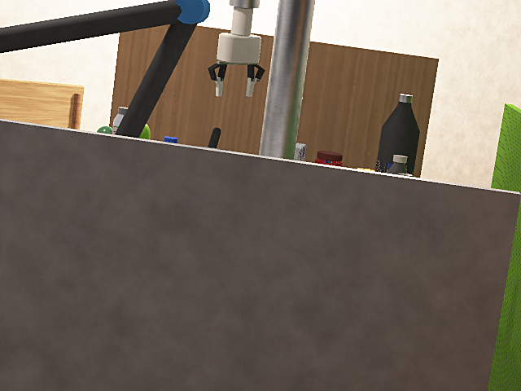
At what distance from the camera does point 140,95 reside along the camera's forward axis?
2.29 meters

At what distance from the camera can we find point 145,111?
7.519 ft

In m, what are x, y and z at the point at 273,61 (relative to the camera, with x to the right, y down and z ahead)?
(0.025, -0.246, 2.185)

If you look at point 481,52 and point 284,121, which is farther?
point 481,52

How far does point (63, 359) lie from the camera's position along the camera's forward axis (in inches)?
65.51

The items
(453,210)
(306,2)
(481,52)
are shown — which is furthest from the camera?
(481,52)

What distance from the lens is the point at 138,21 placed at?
2217 millimetres

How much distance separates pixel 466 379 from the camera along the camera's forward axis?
1630 mm

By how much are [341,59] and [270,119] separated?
0.96 m

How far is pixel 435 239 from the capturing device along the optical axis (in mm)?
1602

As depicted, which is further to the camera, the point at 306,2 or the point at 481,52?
the point at 481,52

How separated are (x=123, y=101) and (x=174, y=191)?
1.59 meters

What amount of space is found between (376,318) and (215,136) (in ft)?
4.57

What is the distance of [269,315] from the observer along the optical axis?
163.4 cm

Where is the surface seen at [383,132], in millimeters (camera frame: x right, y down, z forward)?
(280, -144, 2719)

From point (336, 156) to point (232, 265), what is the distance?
3.806 feet

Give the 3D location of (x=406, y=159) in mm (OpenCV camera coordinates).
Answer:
(321, -80, 2612)

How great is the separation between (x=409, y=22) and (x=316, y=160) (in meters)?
3.28

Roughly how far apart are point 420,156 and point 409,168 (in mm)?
432

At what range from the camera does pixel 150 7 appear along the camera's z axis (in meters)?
2.22

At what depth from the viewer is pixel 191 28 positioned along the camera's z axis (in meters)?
2.26

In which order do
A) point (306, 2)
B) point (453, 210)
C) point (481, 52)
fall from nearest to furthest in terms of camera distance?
point (453, 210), point (306, 2), point (481, 52)
